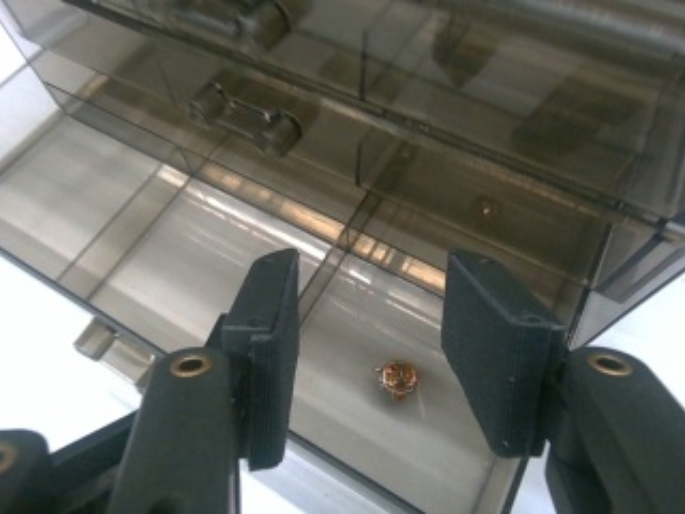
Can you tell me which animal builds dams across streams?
The beaver
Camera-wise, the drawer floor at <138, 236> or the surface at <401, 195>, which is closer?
The surface at <401, 195>
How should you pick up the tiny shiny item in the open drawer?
Gently, with a light pinch
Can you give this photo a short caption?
Gripper reaching into a clear drawer
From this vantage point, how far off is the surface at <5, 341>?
15.2 centimeters
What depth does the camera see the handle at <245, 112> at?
13.6 centimeters
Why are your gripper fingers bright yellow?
They aren't; they're dark, nearly black.
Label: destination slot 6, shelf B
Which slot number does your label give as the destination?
The label gives slot 6 as the destination.
